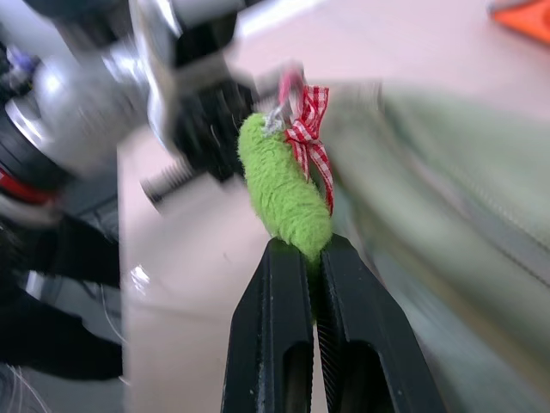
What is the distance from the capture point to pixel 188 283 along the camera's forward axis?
0.304m

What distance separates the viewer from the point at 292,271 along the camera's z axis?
0.073 m

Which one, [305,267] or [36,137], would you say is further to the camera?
[36,137]

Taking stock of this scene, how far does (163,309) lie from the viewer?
0.970ft

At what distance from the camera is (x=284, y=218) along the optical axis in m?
0.085

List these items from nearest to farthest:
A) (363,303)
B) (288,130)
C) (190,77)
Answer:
(363,303) → (288,130) → (190,77)

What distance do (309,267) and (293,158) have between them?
0.108 feet

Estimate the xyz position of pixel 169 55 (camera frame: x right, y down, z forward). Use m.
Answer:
(-0.050, -0.075, 0.168)

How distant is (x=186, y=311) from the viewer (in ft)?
0.941

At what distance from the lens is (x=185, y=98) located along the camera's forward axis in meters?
0.186

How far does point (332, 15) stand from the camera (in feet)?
1.785

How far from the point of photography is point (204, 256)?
316mm

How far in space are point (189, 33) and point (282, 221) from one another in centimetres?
12.4

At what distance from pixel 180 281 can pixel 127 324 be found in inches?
2.30

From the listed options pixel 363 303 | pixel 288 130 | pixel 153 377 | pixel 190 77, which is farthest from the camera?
pixel 153 377

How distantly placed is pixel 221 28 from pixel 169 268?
225 mm

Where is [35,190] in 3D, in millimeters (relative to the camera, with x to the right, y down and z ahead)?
(-161, -11, 231)

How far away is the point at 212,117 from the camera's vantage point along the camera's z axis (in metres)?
0.190

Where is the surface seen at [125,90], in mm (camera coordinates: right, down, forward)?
(-93, -74, 217)

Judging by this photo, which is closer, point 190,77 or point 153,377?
point 190,77

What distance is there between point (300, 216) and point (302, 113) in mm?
38

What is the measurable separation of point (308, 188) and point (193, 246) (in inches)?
10.09

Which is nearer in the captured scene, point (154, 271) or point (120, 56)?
point (120, 56)
